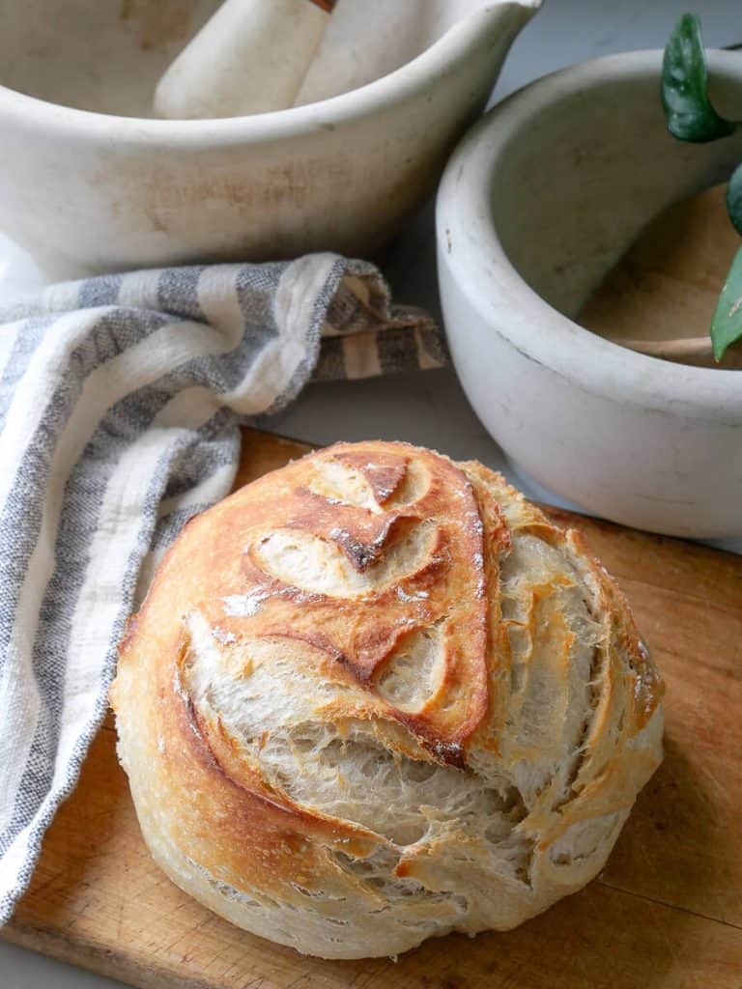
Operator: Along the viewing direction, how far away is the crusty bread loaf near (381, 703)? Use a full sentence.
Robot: Relative to the camera, the crusty bread loaf near (381, 703) sits at a depth of 62.3 cm.
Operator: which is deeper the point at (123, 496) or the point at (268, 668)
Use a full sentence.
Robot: Of the pair the point at (123, 496) and the point at (268, 668), the one farther out is the point at (123, 496).
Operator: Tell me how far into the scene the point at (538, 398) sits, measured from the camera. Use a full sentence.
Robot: Relative to the camera, the point at (538, 398) sits at a depth of 73.3 cm.
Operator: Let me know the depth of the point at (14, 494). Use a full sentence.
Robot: The distance from the camera to the point at (14, 494) is 75.8 cm.
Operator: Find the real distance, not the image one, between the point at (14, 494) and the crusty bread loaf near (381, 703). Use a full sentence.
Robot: The distance from the point at (14, 494) to the crusty bread loaf near (381, 703) is 22.2 cm.
